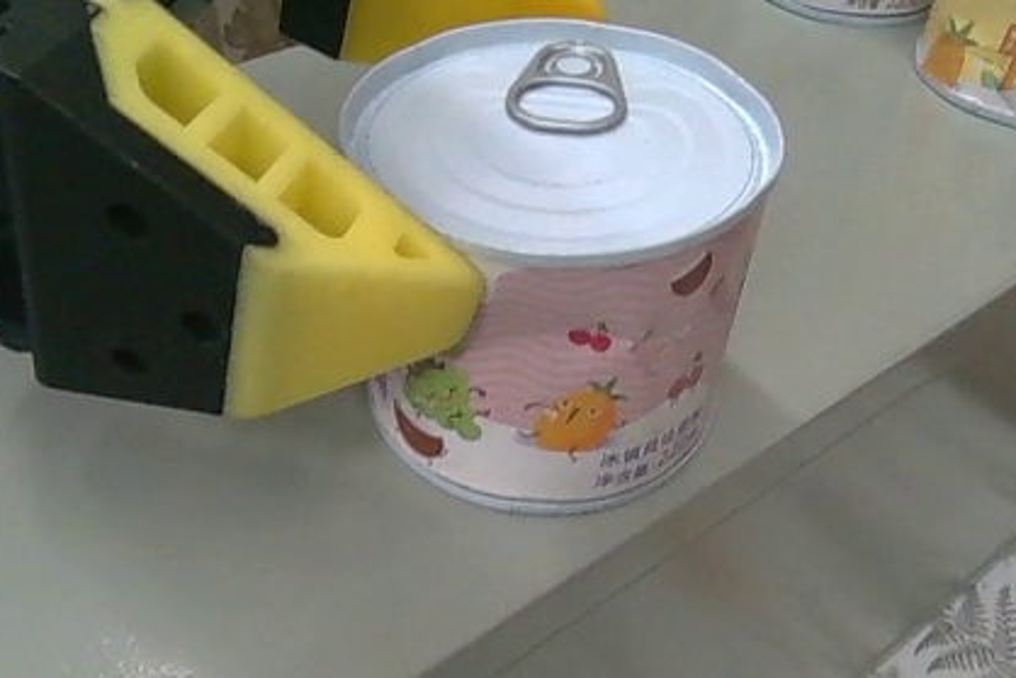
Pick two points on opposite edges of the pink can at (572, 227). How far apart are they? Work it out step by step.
Real span: about 9.5 cm
Endpoints: (548, 21), (605, 506)
Span in pixels = sqrt((605 - 548)^2 + (506 - 21)^2) = 488 px
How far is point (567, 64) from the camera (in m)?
0.176
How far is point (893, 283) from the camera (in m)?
0.234
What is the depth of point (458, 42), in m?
0.179
